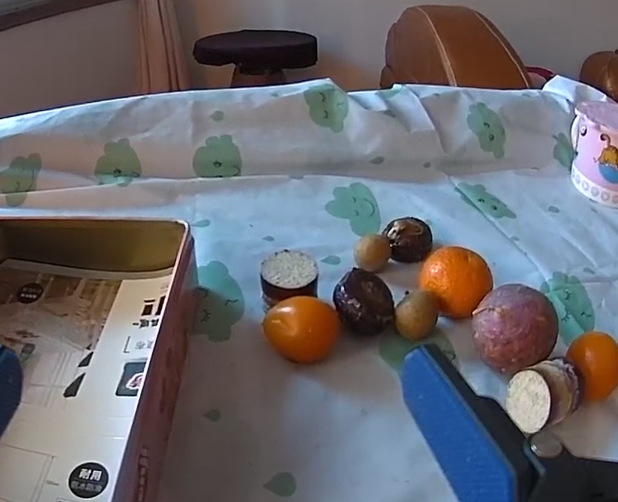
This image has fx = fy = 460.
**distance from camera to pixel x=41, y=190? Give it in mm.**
~354 millimetres

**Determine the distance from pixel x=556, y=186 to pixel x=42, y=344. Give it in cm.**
~47.7 centimetres

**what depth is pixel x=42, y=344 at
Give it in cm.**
~22.7 centimetres

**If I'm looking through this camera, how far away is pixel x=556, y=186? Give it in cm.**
~43.1 centimetres

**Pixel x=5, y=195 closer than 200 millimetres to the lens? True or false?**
False

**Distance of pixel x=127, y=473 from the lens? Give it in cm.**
~13.5 centimetres

